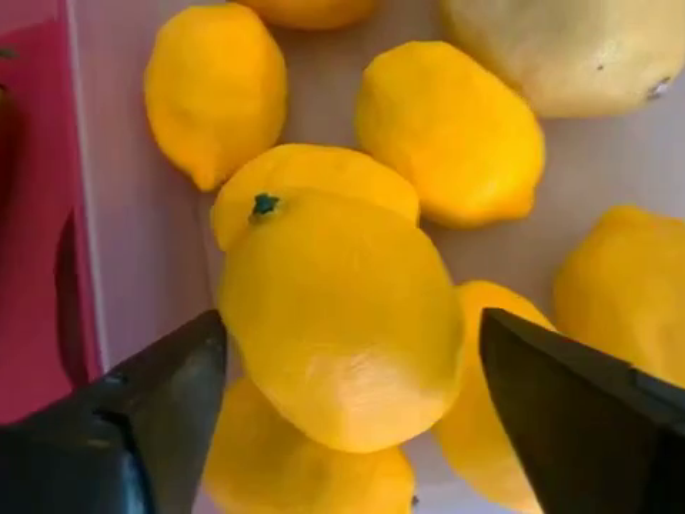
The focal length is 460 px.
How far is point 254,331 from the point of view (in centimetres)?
8.7

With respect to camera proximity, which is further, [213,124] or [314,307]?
[213,124]

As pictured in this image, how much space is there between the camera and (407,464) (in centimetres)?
12.6

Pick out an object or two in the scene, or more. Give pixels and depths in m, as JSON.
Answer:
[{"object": "topmost lemon", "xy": [341, 321], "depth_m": 0.086}]

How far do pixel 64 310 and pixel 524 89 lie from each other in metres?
0.167

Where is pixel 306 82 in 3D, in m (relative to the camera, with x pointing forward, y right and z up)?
(0.184, -0.015, 0.070)

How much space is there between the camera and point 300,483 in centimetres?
11.6

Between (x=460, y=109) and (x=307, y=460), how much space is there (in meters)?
0.106

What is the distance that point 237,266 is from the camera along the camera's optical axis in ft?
0.297

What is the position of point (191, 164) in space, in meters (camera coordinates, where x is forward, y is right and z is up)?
(0.150, -0.050, 0.031)

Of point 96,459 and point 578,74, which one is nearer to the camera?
point 96,459

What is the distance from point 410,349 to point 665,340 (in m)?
0.080

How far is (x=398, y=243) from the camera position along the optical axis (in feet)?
0.307

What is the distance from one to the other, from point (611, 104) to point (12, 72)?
0.246 m

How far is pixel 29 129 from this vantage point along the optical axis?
0.645 ft

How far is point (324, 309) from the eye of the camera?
3.36 inches

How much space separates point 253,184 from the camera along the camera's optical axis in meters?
0.134

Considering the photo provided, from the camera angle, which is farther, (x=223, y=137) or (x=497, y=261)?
(x=497, y=261)
